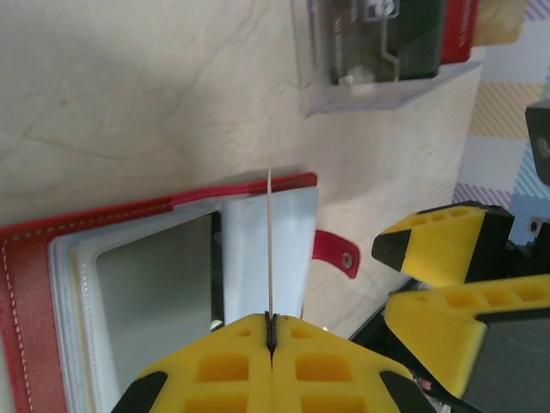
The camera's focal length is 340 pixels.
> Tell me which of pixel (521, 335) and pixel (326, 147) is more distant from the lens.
pixel (326, 147)
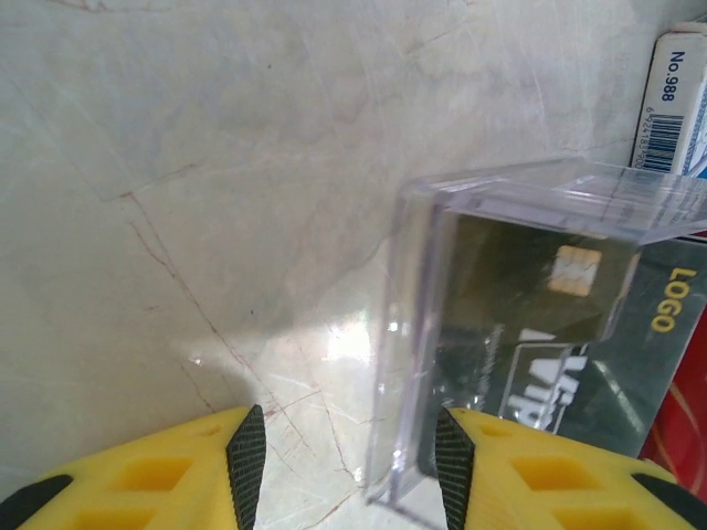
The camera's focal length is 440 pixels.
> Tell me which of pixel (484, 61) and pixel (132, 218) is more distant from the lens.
pixel (484, 61)
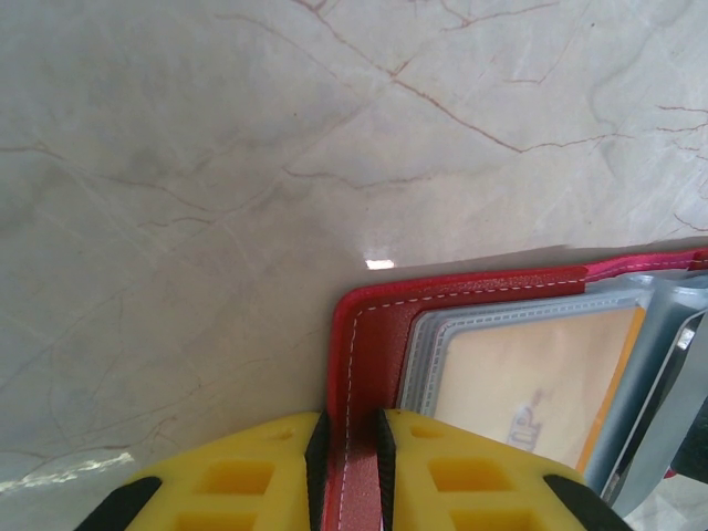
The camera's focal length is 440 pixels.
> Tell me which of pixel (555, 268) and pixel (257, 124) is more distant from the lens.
pixel (555, 268)
